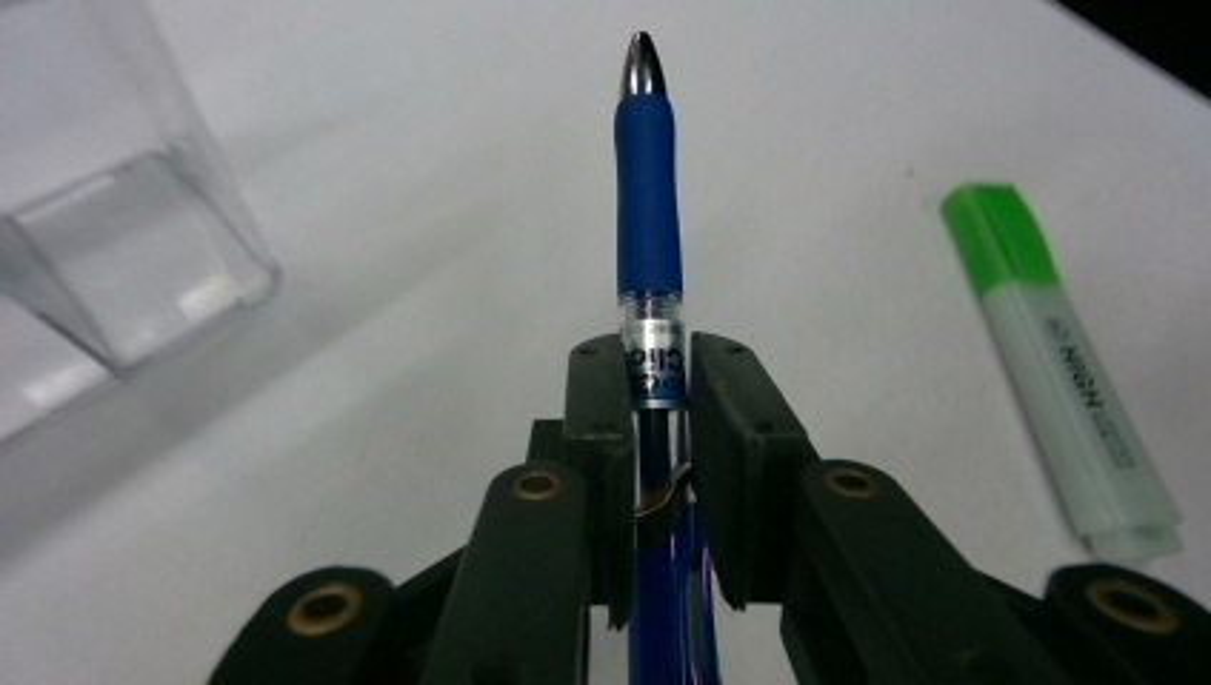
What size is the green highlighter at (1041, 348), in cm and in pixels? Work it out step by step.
Real size ≈ 12.1 cm
Edges: (962, 186), (1144, 557)
Size in pixels = sqrt((1144 - 962)^2 + (557 - 186)^2) = 413 px
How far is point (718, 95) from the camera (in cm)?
22.6
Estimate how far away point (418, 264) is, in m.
0.174
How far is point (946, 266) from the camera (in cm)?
20.8
